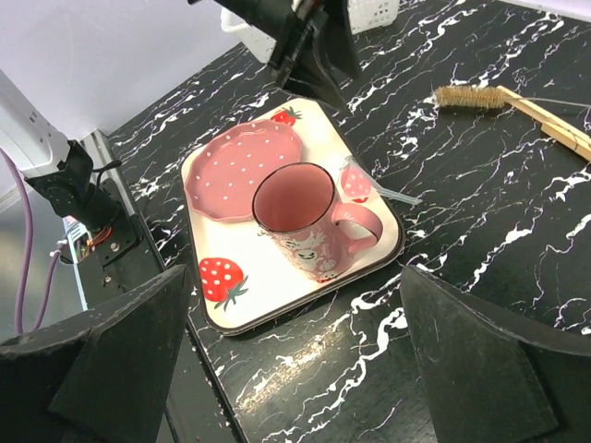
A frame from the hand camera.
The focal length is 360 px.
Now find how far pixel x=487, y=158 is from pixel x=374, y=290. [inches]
8.8 in

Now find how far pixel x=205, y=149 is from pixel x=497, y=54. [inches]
18.9 in

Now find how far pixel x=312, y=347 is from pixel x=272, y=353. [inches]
1.8 in

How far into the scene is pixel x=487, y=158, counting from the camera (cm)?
45.2 cm

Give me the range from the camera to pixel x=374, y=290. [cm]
40.8 cm

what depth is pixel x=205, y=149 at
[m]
0.604 m

